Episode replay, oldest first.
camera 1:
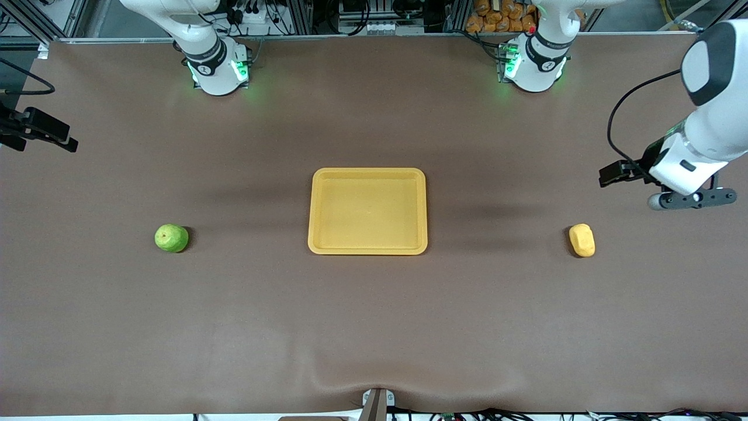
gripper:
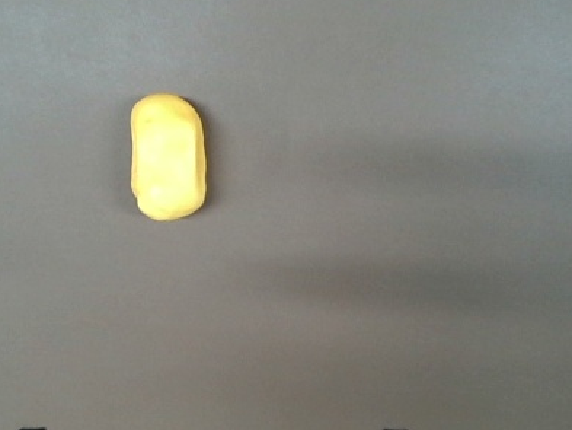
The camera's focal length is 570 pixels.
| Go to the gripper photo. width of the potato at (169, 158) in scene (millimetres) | 53 |
